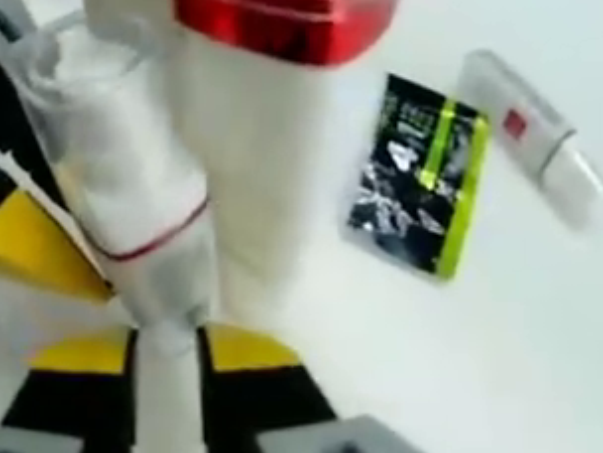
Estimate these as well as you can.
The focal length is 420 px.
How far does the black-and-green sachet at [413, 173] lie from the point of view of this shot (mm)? approx. 203 millimetres
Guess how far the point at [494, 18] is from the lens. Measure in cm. approx. 31.2 centimetres
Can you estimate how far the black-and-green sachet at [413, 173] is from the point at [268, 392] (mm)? approx. 145 millimetres
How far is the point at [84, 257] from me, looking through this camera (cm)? approx. 10.7 centimetres
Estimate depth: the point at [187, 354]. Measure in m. approx. 0.148 metres
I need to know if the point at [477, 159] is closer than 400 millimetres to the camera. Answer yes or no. yes
